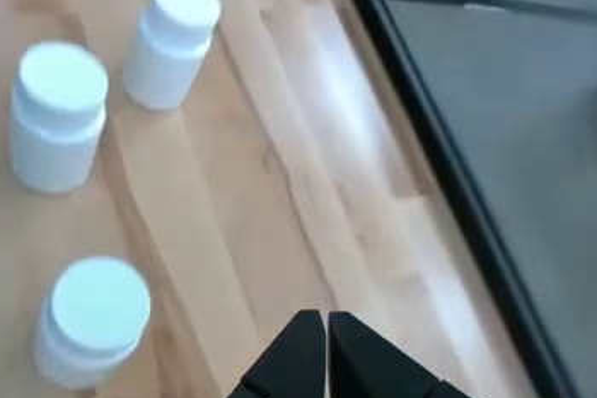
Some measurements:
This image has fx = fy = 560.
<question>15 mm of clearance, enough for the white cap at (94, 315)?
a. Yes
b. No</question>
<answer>b. No</answer>
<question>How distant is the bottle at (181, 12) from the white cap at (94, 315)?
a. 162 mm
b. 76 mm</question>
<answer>a. 162 mm</answer>
